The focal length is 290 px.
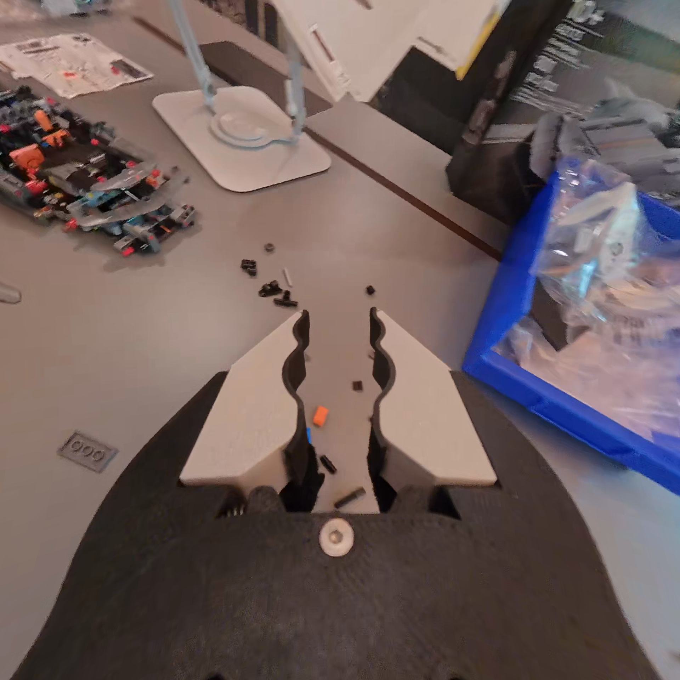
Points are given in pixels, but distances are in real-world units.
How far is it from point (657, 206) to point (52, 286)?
0.625 metres

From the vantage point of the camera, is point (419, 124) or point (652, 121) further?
point (419, 124)

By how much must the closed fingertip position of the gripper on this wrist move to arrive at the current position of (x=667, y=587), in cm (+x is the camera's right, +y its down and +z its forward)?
(25.9, 21.1, 7.4)

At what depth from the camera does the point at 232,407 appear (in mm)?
79

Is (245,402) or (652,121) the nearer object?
(245,402)

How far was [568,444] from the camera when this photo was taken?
10.66 inches

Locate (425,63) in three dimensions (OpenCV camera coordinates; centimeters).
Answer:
(26.9, -86.9, 89.6)

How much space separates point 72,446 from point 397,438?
0.780 ft

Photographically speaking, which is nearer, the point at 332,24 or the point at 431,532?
the point at 431,532

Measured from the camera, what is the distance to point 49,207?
0.879ft

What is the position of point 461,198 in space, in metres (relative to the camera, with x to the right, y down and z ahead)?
(0.185, -0.216, 0.435)

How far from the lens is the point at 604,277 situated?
24.6 cm

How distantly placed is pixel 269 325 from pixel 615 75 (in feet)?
1.375

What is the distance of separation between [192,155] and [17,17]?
0.359 metres

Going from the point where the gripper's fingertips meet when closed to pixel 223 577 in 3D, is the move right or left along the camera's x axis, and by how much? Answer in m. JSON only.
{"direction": "left", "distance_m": 0.019}

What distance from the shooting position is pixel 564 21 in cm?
27.4

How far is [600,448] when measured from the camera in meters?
0.239

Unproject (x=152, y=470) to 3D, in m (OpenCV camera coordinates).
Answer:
(-0.042, 0.029, 0.064)

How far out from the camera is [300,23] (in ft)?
0.748

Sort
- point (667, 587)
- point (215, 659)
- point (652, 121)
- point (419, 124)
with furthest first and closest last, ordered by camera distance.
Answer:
point (419, 124)
point (652, 121)
point (667, 587)
point (215, 659)

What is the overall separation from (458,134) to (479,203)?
0.741 metres

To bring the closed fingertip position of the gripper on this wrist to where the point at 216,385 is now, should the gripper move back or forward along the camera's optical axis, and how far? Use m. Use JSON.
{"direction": "back", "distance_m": 0.066}

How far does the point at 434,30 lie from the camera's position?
0.791ft

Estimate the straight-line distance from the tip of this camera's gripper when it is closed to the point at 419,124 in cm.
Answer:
117.2

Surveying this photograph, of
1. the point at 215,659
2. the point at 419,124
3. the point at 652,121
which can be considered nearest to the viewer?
the point at 215,659

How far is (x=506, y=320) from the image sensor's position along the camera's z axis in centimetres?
22.2

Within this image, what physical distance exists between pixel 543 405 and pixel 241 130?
48.0 cm
